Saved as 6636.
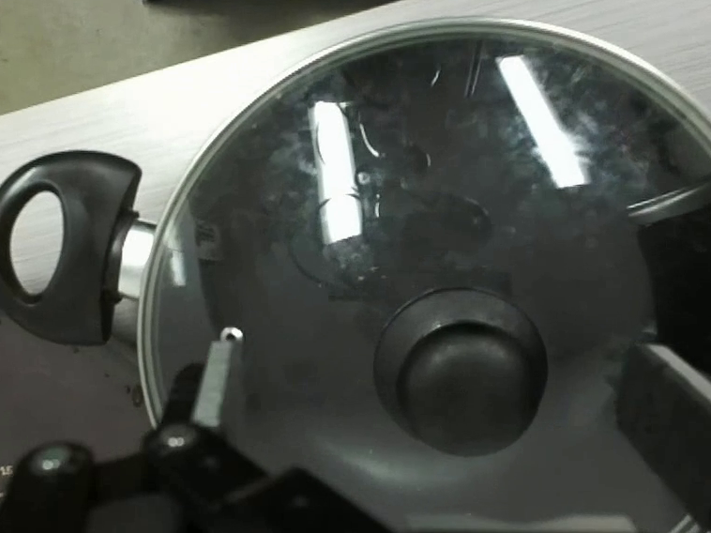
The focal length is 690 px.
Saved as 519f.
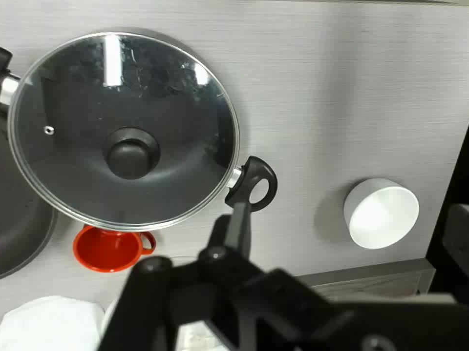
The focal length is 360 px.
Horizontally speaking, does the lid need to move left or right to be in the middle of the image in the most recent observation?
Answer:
right
